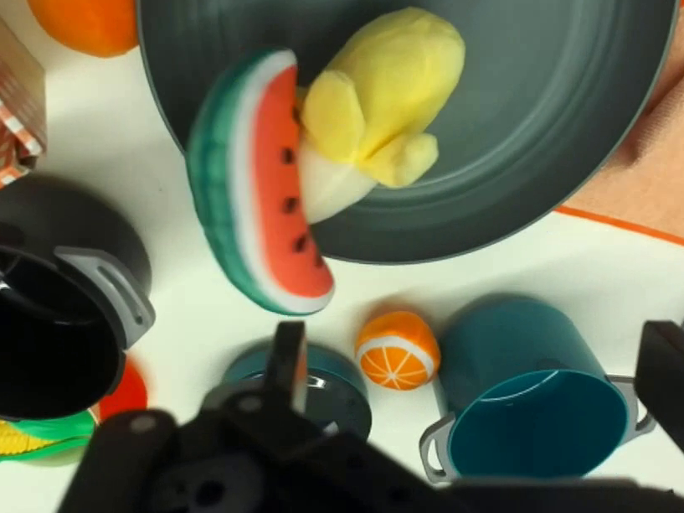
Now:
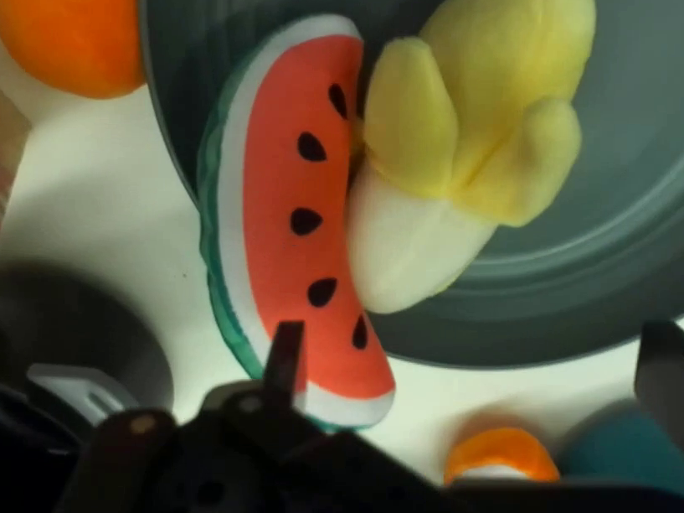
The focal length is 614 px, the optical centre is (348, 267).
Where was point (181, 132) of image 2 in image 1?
[162, 84]
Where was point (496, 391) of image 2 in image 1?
[398, 284]
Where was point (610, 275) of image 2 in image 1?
[475, 199]
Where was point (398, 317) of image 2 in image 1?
[322, 225]
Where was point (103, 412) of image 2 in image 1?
[110, 283]
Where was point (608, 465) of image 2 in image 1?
[473, 339]
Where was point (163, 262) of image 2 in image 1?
[144, 179]
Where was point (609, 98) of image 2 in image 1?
[476, 70]
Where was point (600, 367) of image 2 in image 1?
[473, 266]
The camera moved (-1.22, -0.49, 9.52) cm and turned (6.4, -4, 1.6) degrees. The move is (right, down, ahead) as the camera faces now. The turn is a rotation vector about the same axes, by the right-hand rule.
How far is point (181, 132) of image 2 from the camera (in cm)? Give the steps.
Same point in image 1: (162, 84)
Lens distortion: small
Without the rotation = (162, 84) rotated by (-6.4, 4, -1.6) degrees = (208, 164)
Parallax in y = 164 − 132 = 32 px
Pixels from centre = 164 − 267 = -103 px
Depth = (focal length × move down − pixels from centre × move ahead) / parallax = (614 × (-0.49) − (-103) × 9.52) / 32 = (-300.86 − (-980.56)) / 32 = 679.7 / 32 = 21.2 cm
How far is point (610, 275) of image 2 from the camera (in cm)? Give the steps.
Same point in image 1: (475, 199)
Lens distortion: small
Without the rotation = (475, 199) rotated by (-6.4, 4, -1.6) degrees = (518, 263)
Parallax in x = 518 − 610 = -92 px
Pixels from centre = 518 − 348 = 170 px
Depth = (focal length × move right − pixels from centre × move ahead) / parallax = (614 × (-1.22) − 170 × 9.52) / (-92) = (-749.08 − 1618.4) / (-92) = -2367.48 / (-92) = 25.7 cm
